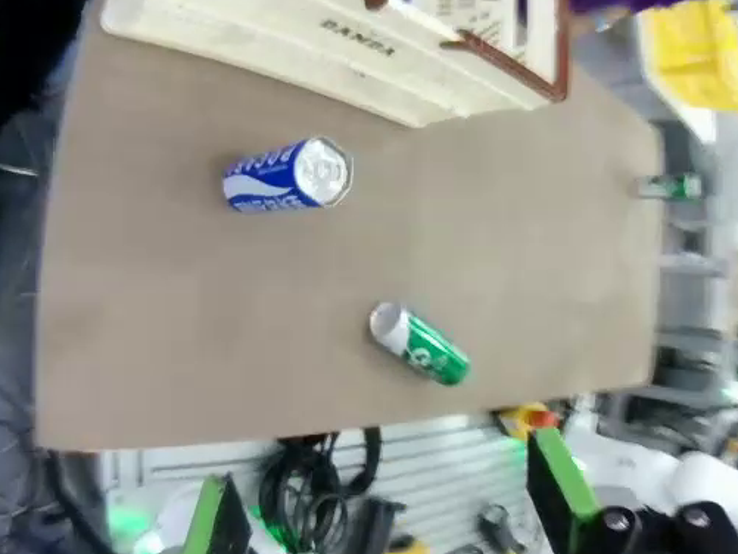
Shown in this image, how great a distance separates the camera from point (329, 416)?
22.35 inches

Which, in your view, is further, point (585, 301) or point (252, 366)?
point (585, 301)

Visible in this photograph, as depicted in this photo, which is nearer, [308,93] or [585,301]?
[308,93]

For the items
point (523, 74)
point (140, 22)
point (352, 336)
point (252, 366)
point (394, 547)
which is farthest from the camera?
point (394, 547)

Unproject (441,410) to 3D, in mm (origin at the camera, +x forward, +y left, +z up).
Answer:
(679, -95, -175)

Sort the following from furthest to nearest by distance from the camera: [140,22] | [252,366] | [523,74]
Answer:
[252,366] > [523,74] > [140,22]

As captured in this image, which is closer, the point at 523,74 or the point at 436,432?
the point at 523,74

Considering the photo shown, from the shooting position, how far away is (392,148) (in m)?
0.61

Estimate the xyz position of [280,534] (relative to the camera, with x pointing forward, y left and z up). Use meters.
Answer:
(0.608, 0.113, -0.322)

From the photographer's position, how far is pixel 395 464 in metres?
0.80

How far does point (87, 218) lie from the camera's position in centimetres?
40.2

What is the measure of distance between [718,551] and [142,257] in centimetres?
45.2

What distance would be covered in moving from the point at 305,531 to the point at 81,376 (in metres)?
0.38

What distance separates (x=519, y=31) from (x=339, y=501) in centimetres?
64.3

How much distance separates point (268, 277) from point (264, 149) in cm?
12.6

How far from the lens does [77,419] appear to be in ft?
1.32

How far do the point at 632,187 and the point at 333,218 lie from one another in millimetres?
796

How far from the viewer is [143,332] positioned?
1.438ft

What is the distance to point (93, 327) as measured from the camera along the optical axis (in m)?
0.41

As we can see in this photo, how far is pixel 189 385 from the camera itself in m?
0.47

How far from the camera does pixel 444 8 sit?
0.61 meters

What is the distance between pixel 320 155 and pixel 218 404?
257mm

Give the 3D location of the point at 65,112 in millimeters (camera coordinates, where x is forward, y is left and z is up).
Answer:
(380, 251, 141)
